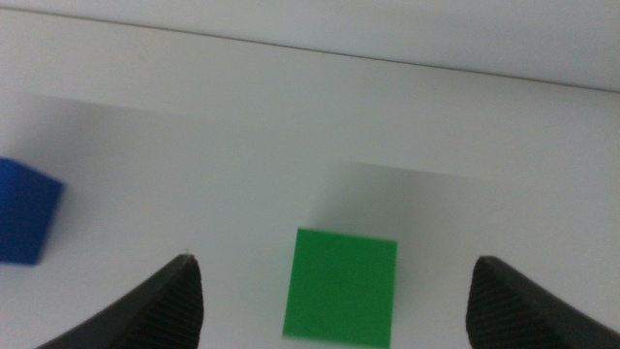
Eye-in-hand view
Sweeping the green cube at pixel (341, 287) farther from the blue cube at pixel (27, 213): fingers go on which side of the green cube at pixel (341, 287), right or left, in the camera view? Left.
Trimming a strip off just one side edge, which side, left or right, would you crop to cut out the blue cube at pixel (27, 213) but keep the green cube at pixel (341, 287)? Left.
